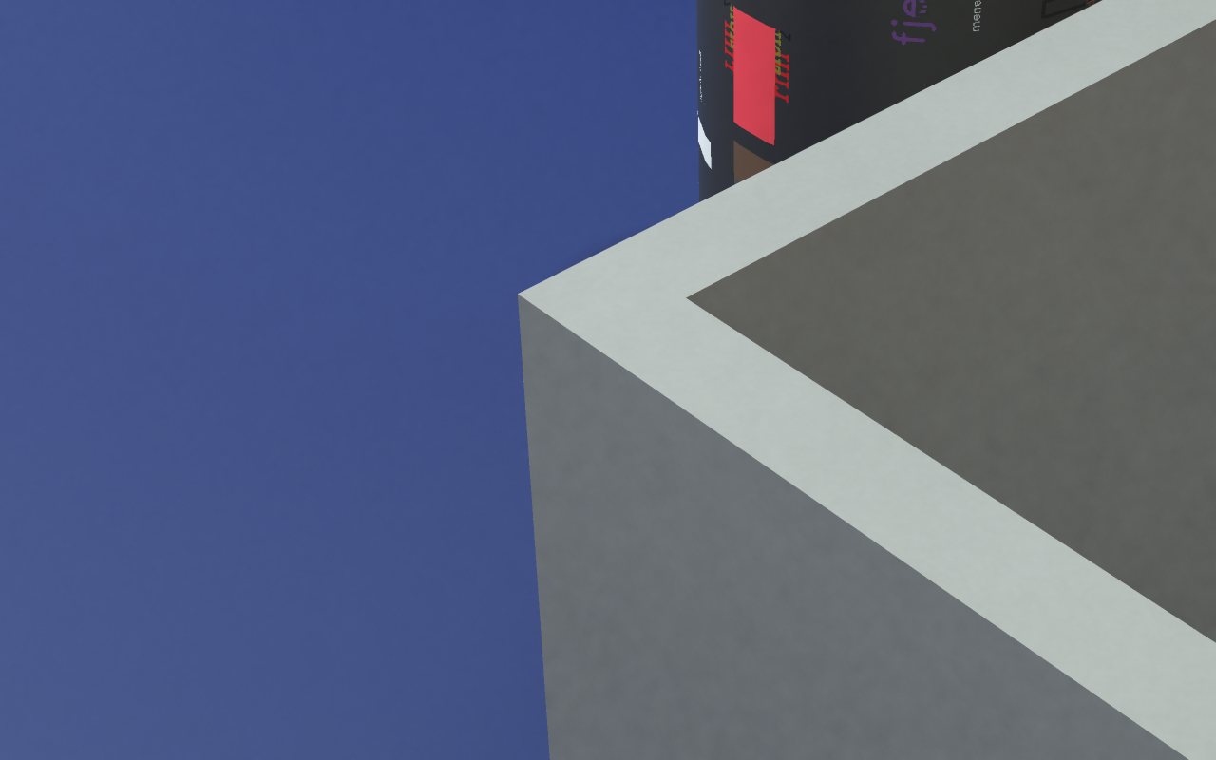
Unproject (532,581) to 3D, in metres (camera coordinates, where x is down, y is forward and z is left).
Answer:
(0.031, 0.372, 0.011)

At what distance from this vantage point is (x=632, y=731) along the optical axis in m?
0.244

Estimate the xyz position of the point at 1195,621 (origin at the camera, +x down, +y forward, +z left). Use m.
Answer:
(0.032, 0.325, -0.078)

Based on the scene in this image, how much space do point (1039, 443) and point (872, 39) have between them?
0.058 metres

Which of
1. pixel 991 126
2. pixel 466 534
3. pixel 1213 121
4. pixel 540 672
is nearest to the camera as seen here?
pixel 991 126

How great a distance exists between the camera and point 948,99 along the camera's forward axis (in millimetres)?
250

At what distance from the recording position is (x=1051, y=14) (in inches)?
11.89

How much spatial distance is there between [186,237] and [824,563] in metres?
0.267

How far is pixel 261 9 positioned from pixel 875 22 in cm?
24.3

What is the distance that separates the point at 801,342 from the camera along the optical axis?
23.9 centimetres

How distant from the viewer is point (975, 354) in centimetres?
26.0

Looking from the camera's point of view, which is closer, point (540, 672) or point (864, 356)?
point (864, 356)

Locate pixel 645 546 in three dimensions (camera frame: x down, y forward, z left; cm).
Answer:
(1.5, 22.6, -0.3)

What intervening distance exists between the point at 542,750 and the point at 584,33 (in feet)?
0.662

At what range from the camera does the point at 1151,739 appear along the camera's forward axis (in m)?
0.179

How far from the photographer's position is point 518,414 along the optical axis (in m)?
0.405

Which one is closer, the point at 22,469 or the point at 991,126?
the point at 991,126

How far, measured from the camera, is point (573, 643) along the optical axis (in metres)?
0.246

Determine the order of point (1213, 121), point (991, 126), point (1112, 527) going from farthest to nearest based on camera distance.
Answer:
1. point (1112, 527)
2. point (1213, 121)
3. point (991, 126)

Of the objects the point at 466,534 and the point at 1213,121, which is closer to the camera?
the point at 1213,121

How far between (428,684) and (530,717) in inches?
0.65

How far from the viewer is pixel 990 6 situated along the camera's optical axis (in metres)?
0.299

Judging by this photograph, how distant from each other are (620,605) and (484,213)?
8.86 inches
